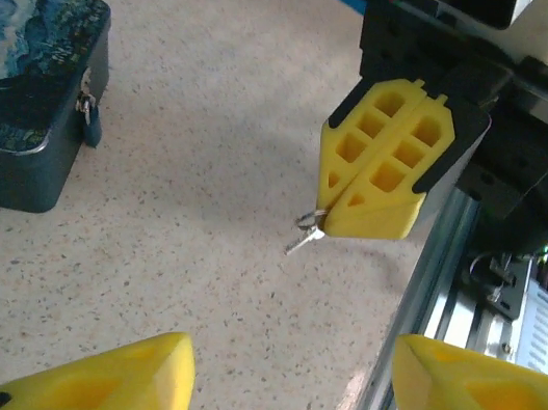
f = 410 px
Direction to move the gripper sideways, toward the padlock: left.
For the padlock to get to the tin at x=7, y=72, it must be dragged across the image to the left.
